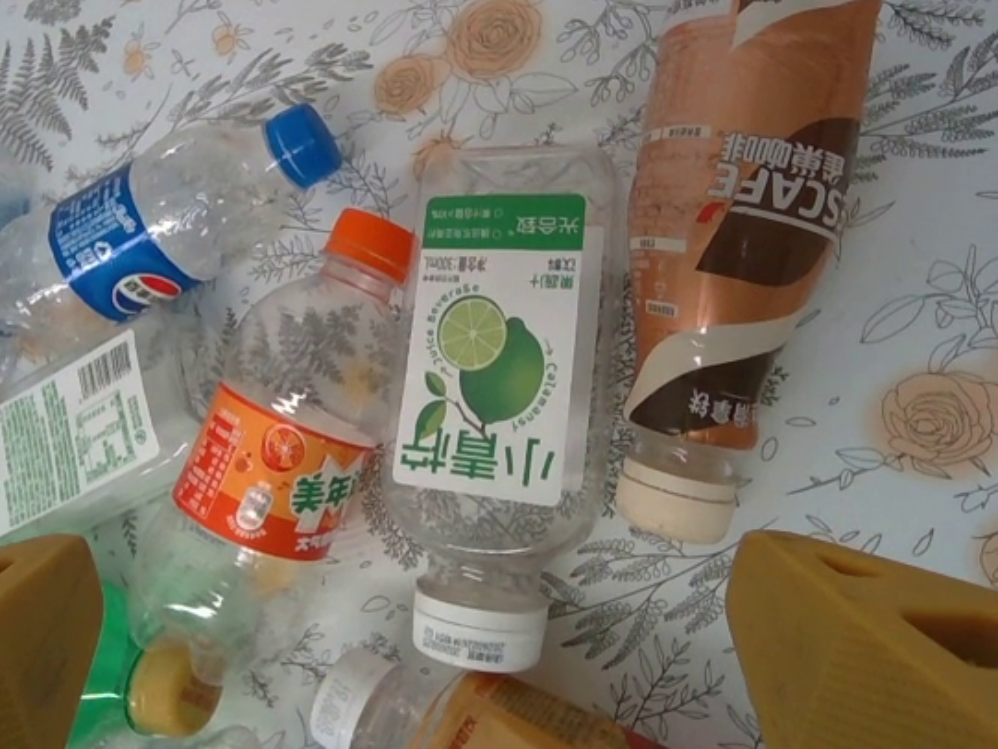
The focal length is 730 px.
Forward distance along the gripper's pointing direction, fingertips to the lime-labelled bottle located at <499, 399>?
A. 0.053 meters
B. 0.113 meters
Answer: B
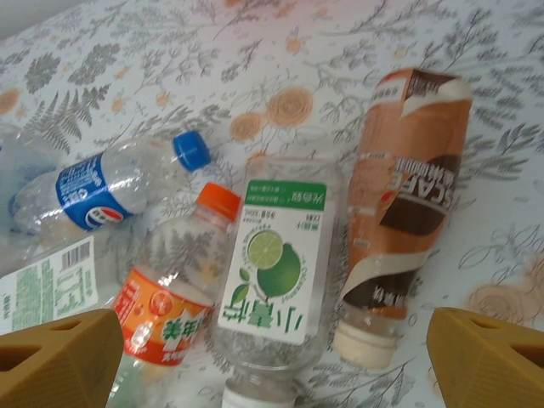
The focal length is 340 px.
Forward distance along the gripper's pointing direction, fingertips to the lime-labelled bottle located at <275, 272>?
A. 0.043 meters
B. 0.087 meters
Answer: B
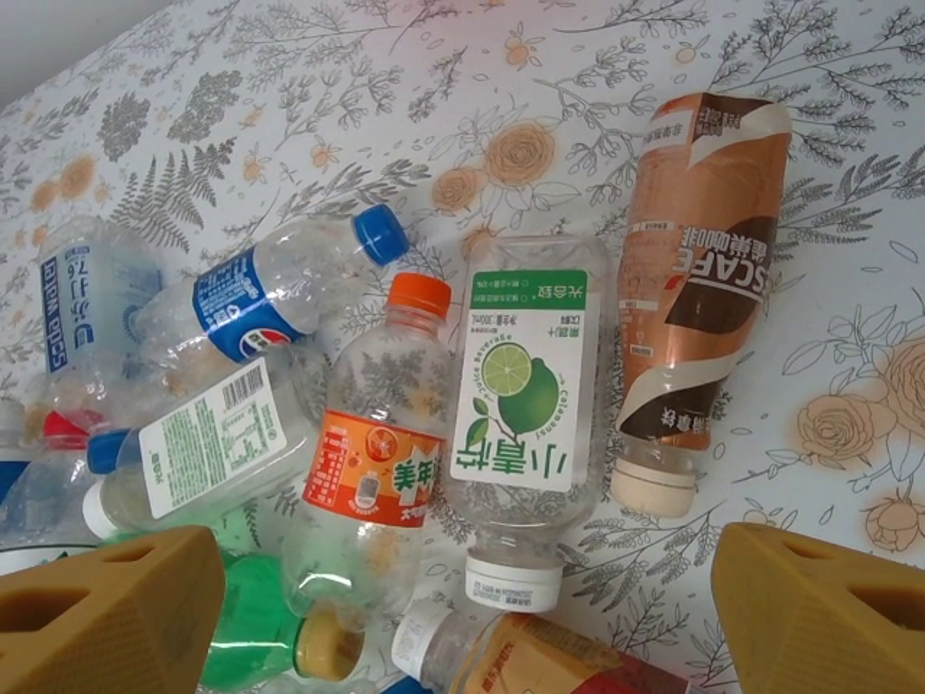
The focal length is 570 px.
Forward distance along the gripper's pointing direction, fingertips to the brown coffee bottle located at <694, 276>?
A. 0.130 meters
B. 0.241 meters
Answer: A
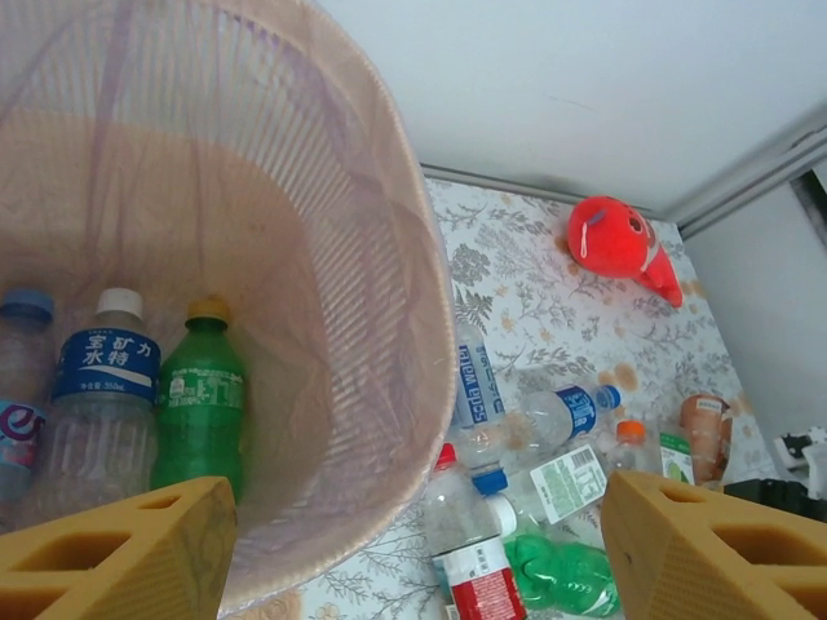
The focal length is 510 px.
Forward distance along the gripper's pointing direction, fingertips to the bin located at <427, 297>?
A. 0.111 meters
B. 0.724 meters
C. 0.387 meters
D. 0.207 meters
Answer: A
